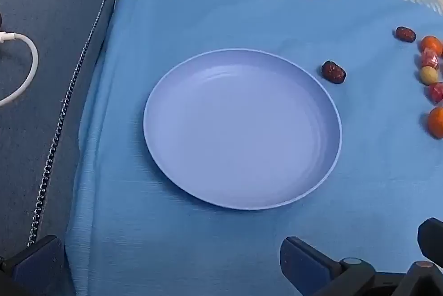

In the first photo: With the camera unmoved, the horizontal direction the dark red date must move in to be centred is left.
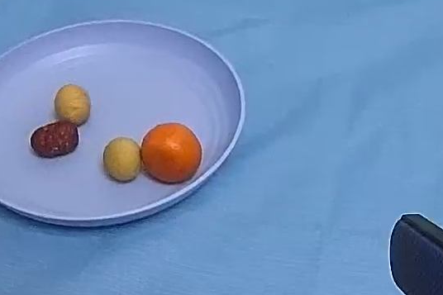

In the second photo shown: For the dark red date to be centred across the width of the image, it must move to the right.
